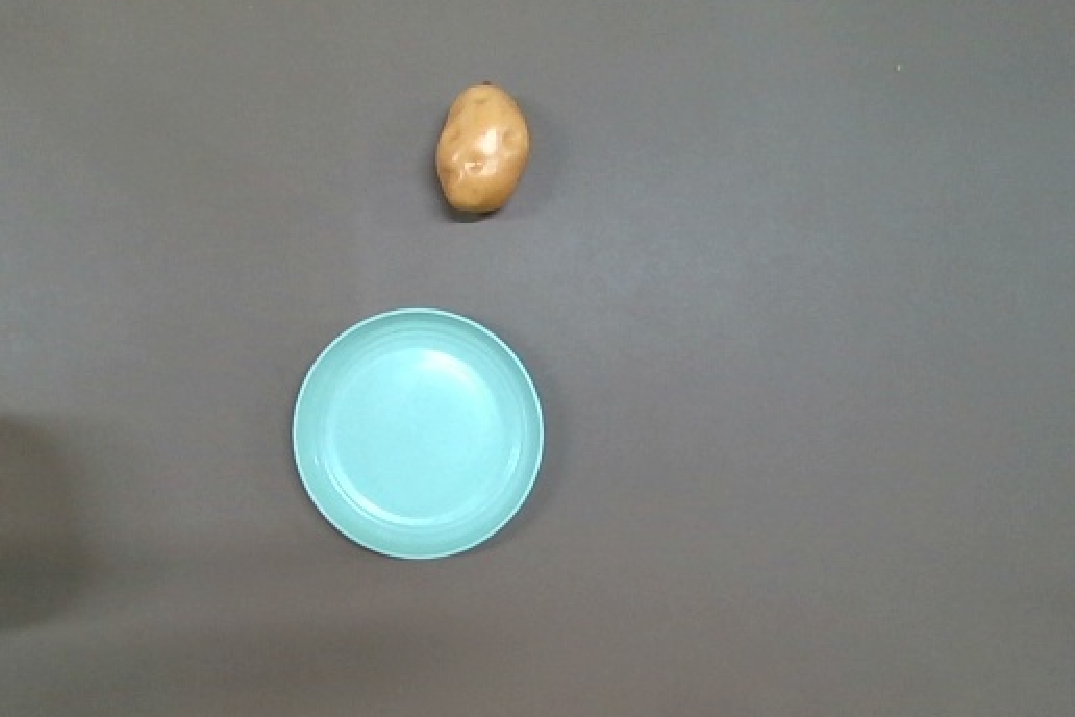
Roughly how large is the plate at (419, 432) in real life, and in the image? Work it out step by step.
Real span ≈ 20.0 cm
Edge pixels: (292, 434), (544, 434)
Apparent span = 544 − 292 = 252 px
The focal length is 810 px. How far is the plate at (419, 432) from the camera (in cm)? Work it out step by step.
Depth = focal length × real span / apparent span = 810 × 20.0 / 252 = 64.3 cm
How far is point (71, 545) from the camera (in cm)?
67.0
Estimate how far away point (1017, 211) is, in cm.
64.0
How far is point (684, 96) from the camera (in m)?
0.629
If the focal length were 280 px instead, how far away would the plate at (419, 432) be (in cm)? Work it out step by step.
Depth = focal length × real span / apparent span = 280 × 20.0 / 252 = 22.2 cm
